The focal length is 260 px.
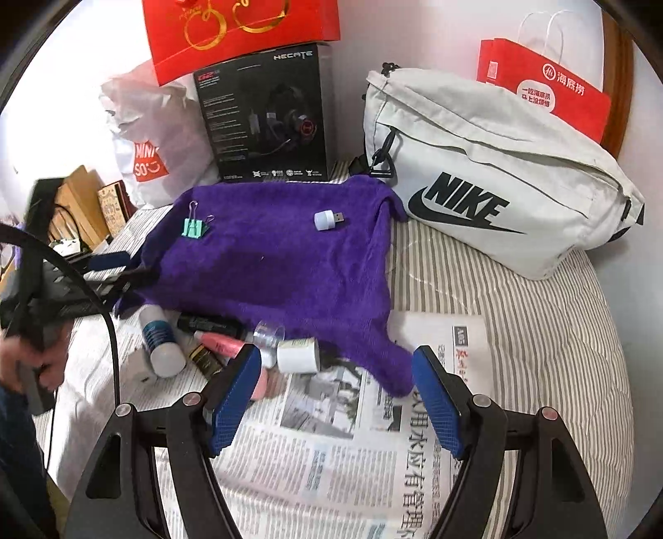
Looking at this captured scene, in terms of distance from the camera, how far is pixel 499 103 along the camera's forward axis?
0.651 ft

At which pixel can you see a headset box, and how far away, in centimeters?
(265, 116), 32.1 centimeters

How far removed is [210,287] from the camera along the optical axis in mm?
271

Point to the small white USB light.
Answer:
[327, 218]

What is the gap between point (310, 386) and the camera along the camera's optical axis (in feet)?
0.667

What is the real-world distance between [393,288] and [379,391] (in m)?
0.109

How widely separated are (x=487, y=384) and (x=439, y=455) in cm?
7.5

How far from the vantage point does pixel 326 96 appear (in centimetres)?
31.6

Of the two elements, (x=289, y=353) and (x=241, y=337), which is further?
(x=241, y=337)

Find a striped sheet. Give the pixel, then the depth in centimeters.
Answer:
(517, 331), 21.7 centimeters

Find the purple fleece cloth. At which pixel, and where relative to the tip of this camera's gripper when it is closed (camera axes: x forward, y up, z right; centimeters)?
[281,265], offset (15.5, 5.5, -6.3)

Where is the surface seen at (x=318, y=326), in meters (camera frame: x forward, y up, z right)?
(0.201, -0.035, -0.014)

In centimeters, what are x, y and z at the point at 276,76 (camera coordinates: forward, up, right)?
(26.8, 29.1, -8.6)

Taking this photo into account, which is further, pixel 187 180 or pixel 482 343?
pixel 187 180

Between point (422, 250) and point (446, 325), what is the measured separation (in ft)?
0.357

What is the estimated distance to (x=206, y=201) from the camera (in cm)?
36.6

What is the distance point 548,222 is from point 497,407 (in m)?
0.233

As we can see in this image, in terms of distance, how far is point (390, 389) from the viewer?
191 mm

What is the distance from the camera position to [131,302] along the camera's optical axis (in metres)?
0.257

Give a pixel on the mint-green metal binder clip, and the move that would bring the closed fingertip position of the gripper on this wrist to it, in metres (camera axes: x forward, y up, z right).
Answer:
(194,227), offset (0.197, 0.116, -0.210)

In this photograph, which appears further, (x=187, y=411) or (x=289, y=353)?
(x=289, y=353)

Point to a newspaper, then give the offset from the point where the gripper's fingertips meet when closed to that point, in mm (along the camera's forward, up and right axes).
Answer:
(331, 447), offset (40, -92, -5)

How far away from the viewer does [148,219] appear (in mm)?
397
